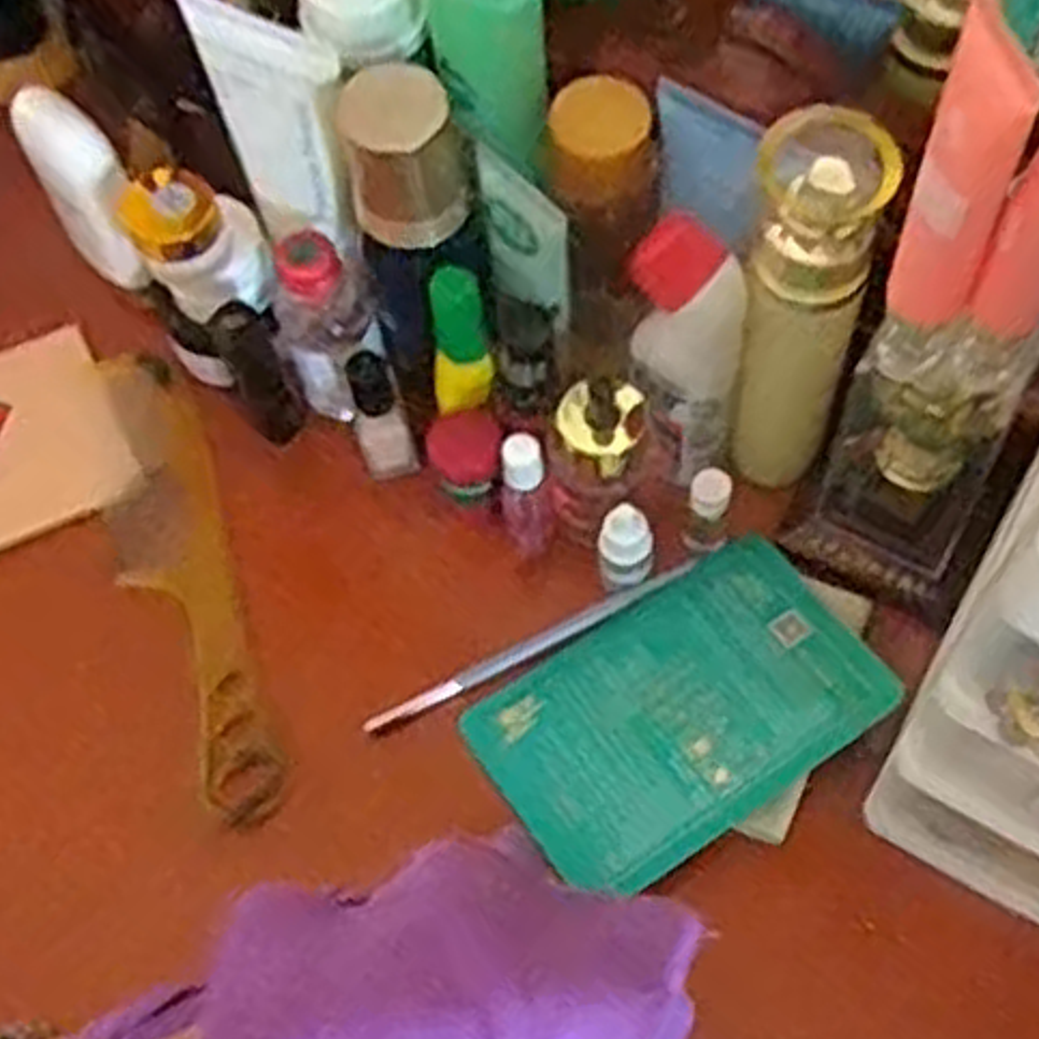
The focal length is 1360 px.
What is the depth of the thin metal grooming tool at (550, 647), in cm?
54.3
